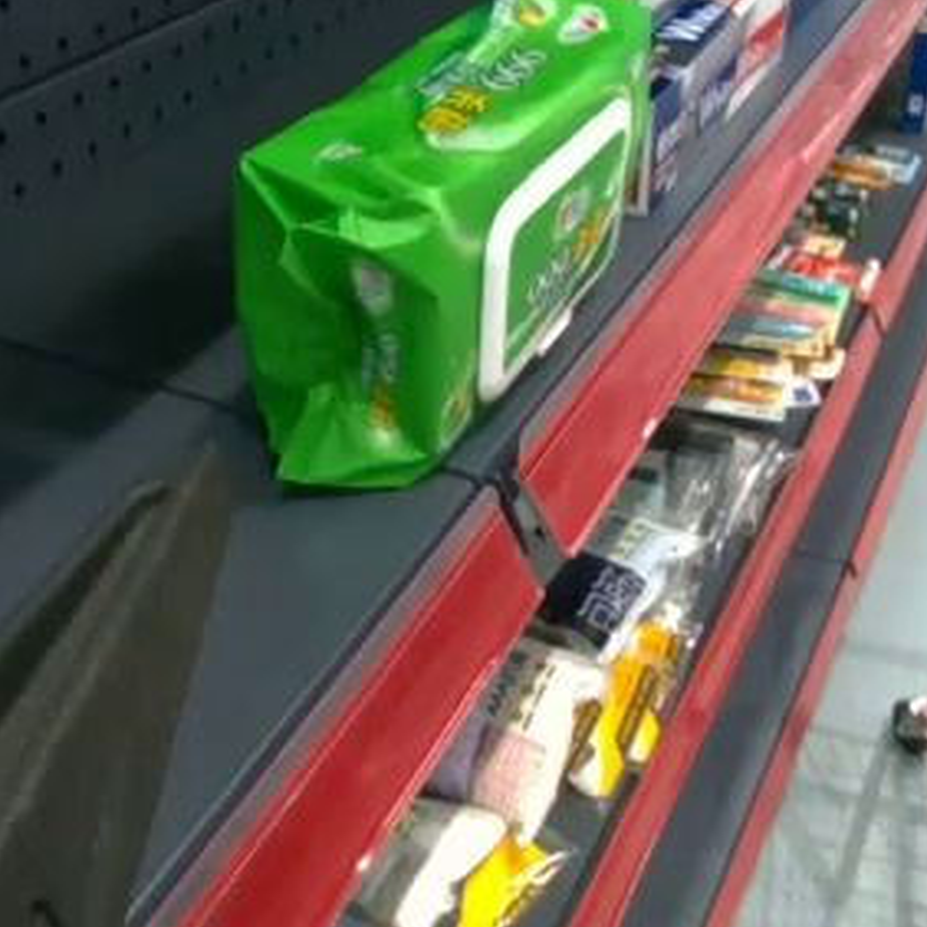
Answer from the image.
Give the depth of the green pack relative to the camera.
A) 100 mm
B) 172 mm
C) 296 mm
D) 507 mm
C
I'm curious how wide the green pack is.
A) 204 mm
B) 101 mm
B
